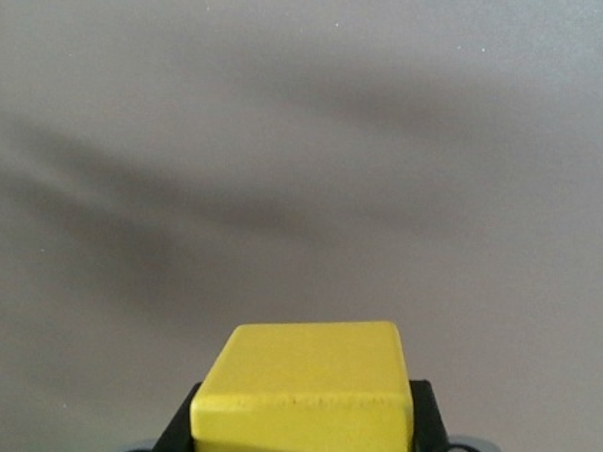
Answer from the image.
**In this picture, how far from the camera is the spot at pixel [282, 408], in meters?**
Roughly 0.129 meters.

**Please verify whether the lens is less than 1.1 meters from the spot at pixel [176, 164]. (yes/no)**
Yes.

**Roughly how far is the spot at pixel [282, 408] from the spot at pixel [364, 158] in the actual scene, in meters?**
Around 0.304 meters.

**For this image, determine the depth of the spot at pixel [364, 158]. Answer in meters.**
Around 0.414 meters.

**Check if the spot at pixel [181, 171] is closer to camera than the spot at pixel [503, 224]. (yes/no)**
No.

